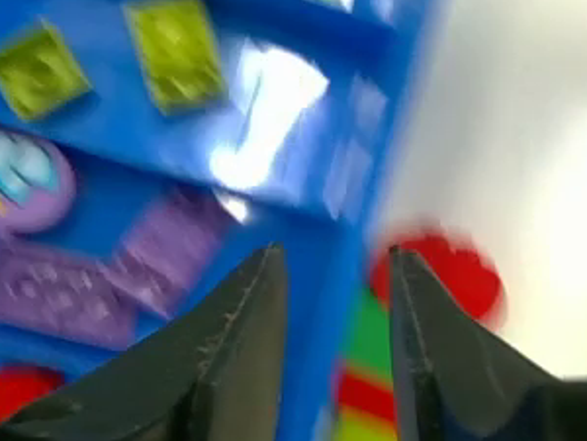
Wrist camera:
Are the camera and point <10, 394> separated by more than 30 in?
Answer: no
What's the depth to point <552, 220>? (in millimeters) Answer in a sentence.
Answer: The distance from the camera to point <552, 220> is 371 mm.
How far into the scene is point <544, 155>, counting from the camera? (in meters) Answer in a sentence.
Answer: The camera is separated from point <544, 155> by 0.371 m.
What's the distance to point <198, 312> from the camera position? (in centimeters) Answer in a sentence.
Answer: Measured from the camera, point <198, 312> is 11.2 cm away.
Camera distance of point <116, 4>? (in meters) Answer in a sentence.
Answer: The distance between the lens and point <116, 4> is 0.358 m.
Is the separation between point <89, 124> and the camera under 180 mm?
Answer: no
